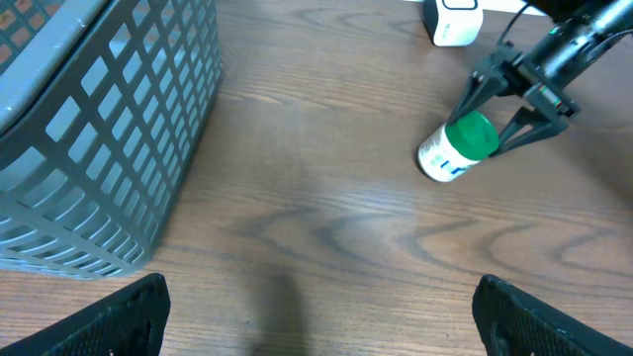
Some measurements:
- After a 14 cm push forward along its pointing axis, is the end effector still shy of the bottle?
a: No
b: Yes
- b
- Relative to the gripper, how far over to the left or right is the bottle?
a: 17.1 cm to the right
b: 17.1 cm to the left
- a
